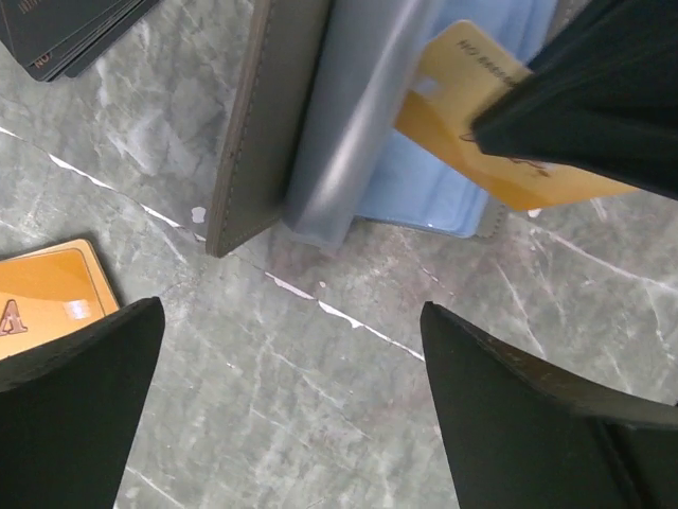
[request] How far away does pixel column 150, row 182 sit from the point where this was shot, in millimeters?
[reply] 180 millimeters
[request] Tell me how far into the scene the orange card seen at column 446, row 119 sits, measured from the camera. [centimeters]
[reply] 14.9 centimeters
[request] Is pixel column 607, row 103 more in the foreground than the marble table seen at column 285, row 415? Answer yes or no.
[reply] yes
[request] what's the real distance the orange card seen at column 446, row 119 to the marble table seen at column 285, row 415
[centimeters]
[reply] 15.7 centimeters
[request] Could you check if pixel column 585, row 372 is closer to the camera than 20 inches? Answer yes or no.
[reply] yes
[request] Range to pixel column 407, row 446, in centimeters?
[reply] 23.9 centimeters
